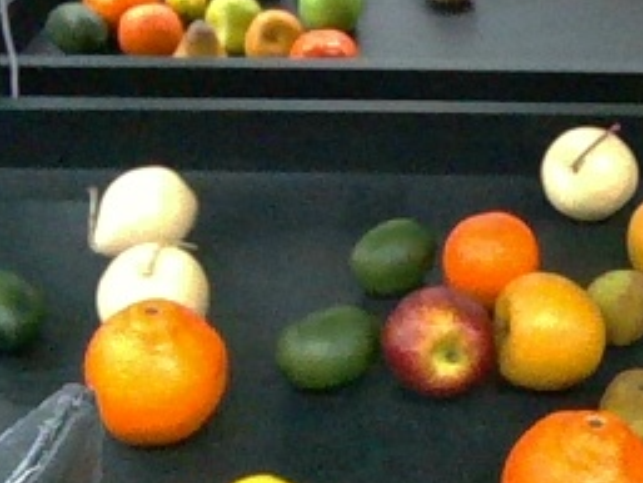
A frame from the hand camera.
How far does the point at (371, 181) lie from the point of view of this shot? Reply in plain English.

Somewhere near 0.972m.

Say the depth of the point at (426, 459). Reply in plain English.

Close to 0.670m.

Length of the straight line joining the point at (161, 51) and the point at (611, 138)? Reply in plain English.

Estimated: 0.602m.

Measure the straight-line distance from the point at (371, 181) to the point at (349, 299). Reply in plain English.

~0.184m

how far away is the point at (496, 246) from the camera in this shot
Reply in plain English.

Looks like 0.770m.

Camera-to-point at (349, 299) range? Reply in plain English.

That's 0.824m.

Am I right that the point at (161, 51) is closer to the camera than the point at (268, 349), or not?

Nope

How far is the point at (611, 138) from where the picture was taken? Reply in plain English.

The point at (611, 138) sits about 0.894m away.

